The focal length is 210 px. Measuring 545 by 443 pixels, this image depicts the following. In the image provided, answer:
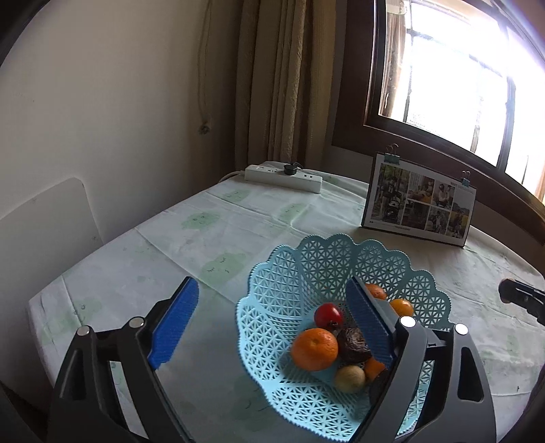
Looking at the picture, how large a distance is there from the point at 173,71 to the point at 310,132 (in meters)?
0.528

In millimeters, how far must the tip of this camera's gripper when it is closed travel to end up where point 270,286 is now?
67

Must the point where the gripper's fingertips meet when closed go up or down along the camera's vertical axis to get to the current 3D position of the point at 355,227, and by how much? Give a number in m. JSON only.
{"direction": "up", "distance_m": 0.028}

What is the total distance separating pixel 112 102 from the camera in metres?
0.364

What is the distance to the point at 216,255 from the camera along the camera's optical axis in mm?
272

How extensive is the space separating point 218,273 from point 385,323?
20.9 centimetres

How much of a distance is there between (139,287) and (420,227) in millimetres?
487

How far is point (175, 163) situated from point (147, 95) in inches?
10.22

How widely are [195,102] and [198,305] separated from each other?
26.56 inches

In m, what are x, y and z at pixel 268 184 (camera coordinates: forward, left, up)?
(0.490, 0.004, 0.093)

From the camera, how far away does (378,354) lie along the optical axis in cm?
6.3

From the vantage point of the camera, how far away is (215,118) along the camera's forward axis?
70.8 centimetres

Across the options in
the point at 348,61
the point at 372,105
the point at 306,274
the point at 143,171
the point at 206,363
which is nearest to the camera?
the point at 206,363

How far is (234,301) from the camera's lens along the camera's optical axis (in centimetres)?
21.4

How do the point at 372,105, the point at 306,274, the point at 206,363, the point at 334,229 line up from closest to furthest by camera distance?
the point at 206,363 < the point at 306,274 < the point at 334,229 < the point at 372,105

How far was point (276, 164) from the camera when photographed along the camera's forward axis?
1.960 ft

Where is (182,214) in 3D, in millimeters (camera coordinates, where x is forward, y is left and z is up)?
(350, 156, 17)

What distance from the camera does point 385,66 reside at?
61.8cm

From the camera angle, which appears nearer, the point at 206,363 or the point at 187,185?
the point at 206,363

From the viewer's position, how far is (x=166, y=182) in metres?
0.636

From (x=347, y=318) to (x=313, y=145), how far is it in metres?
0.677

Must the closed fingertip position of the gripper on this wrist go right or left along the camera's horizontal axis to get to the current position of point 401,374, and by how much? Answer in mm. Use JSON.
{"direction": "right", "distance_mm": 39}

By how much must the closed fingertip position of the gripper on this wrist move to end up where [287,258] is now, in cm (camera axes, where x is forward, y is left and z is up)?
(8.3, -1.7, -0.1)

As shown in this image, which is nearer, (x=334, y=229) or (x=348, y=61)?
(x=334, y=229)

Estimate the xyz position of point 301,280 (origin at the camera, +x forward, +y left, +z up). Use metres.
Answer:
(0.220, -0.034, -0.061)

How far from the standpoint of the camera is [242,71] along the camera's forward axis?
63.2 centimetres
